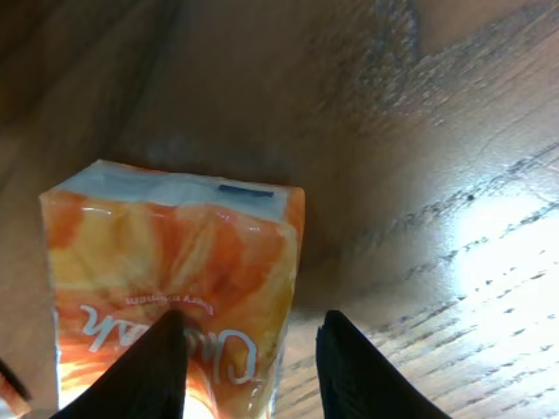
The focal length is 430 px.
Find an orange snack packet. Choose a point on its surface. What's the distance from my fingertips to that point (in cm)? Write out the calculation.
Where the fingertips would meet: at (244, 334), depth ≈ 9.5 cm
Orange snack packet: at (174, 269), depth ≈ 8.9 cm
Forward = object depth - fingertip depth = 8.9 - 9.5 = -0.6 cm
Right of the fingertips ≈ -1.5 cm
Down from the fingertips ≈ -1.6 cm
Total distance = √(forward² + right² + down²) = √((-0.6)² + (-1.5)² + (-1.6)²) = 2.3 cm
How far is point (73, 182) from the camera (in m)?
0.097
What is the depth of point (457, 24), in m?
0.081
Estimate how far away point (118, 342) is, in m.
0.098
